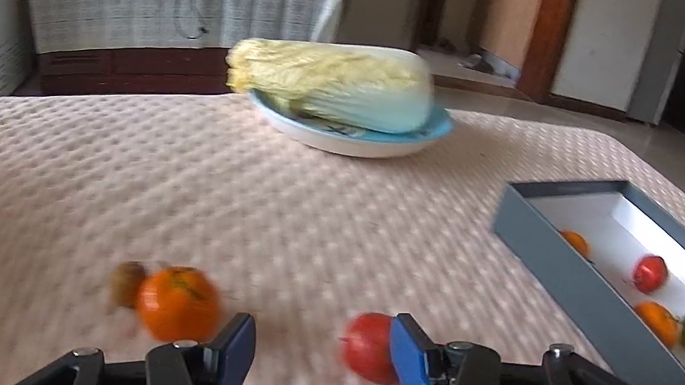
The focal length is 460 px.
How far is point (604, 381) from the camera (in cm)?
7.8
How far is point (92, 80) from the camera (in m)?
1.566
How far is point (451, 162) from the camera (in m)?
0.433
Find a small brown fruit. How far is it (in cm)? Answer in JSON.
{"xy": [125, 283], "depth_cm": 21.3}
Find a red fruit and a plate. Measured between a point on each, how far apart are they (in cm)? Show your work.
Red fruit: pixel (368, 347), depth ≈ 19.9 cm
Plate: pixel (355, 143), depth ≈ 37.4 cm
Offset across the image ≈ 12.0 cm
Depth offset = 37.4 - 19.9 = 17.5 cm
Distance = sqrt(offset across the image^2 + depth offset^2) = sqrt(12.0^2 + 17.5^2) = 21.2 cm
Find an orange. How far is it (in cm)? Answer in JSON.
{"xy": [175, 301], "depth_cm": 19.6}
